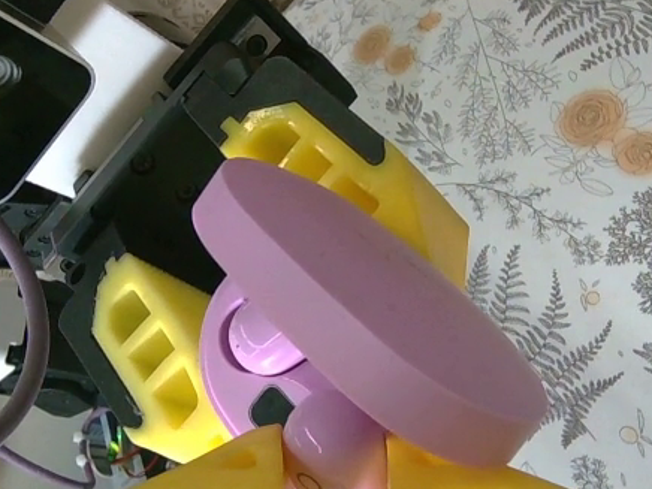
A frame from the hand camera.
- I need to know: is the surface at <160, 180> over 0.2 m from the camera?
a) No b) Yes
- a)
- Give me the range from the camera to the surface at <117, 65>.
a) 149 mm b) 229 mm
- a)
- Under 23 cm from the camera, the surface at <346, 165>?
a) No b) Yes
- b)
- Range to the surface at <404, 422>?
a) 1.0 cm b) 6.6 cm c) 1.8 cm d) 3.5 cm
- b)
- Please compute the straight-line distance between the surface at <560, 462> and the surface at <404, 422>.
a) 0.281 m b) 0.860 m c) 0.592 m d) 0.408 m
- a)
